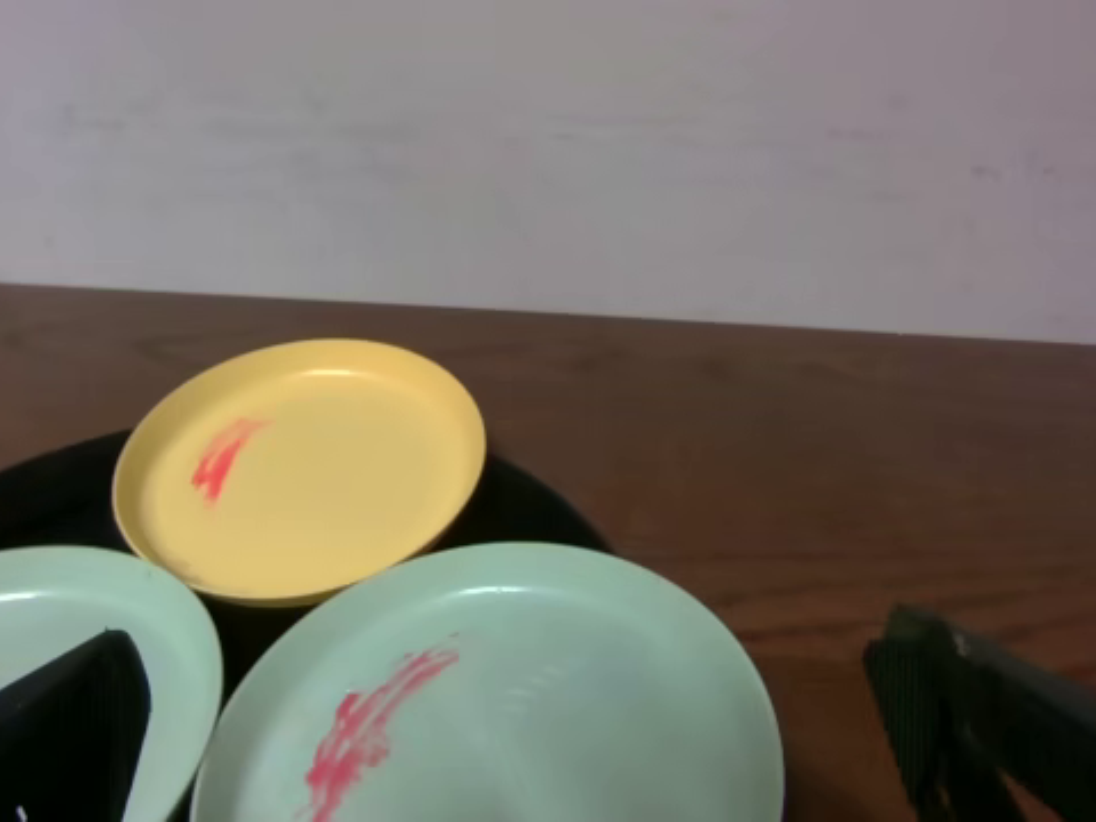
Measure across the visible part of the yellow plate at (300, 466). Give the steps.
Physical size ~ 17.8 cm
Edge pixels: (131, 546), (464, 390)
Size in pixels = sqrt((464 - 131)**2 + (546 - 390)**2) = 368 px
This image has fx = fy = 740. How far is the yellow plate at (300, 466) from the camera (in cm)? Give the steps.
Distance = focal length * physical size / size in pixels = 740 * 17.8 / 368 = 35.8 cm
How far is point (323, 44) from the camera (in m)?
0.534
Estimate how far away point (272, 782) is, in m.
0.250
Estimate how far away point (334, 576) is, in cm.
33.2
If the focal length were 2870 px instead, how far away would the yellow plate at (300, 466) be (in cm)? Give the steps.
Distance = focal length * physical size / size in pixels = 2870 * 17.8 / 368 = 138.8 cm
